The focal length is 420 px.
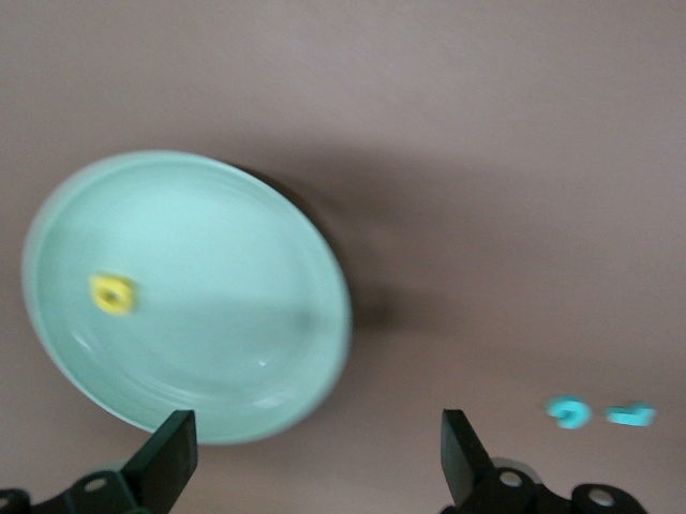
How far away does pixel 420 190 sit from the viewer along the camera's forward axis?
252 mm

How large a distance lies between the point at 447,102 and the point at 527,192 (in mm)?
73

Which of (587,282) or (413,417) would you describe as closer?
(587,282)

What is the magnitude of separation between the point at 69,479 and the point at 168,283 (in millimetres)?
213

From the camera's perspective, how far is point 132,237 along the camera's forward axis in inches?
10.40

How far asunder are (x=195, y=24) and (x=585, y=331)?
30.8 cm

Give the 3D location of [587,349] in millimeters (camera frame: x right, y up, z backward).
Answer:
(167, -61, -286)

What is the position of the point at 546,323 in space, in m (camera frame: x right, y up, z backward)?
(0.135, -0.042, -0.280)

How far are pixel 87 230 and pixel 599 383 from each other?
36.1 centimetres

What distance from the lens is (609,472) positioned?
32.2cm

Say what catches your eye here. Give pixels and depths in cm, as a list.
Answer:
- green plate (213,246): 26.5 cm

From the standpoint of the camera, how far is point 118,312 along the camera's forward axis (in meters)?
0.277

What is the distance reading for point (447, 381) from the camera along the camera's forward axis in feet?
0.977

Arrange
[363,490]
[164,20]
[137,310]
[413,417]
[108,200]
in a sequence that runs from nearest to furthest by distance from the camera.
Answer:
1. [164,20]
2. [108,200]
3. [137,310]
4. [413,417]
5. [363,490]

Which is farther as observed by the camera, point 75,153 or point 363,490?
point 363,490

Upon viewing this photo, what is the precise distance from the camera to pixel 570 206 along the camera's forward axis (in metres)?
0.252

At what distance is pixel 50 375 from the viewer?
308 mm

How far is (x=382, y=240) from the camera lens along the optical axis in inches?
10.37
